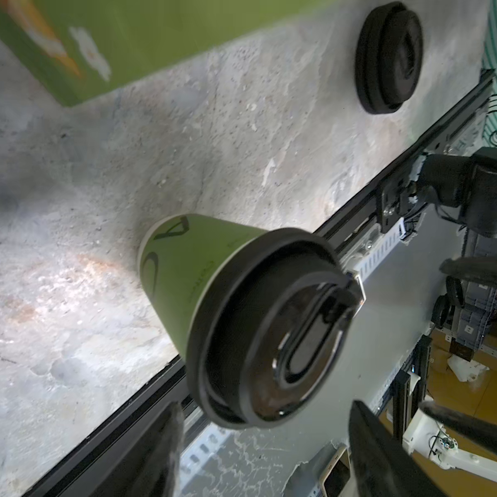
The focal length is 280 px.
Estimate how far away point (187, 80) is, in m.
0.173
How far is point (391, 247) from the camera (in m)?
0.432
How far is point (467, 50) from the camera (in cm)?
42.5
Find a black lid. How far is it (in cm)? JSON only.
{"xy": [279, 304], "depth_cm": 10.0}
